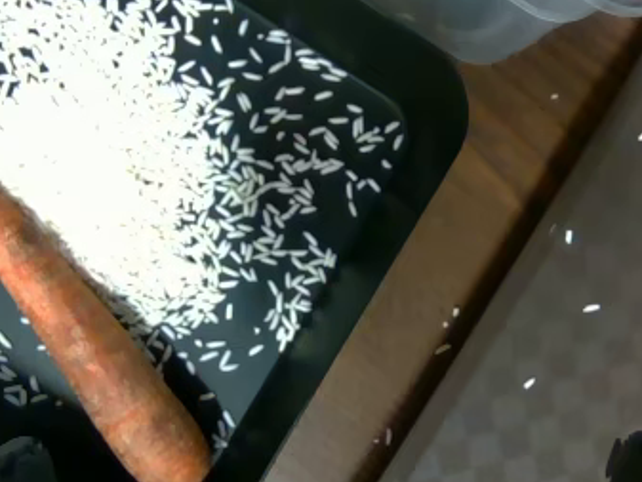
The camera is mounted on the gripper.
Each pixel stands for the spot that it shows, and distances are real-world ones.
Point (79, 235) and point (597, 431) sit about 21.2 centimetres from each other.
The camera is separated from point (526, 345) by 24.1 centimetres.
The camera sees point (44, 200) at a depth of 21.9 centimetres.
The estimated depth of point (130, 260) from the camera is 22.2 centimetres.
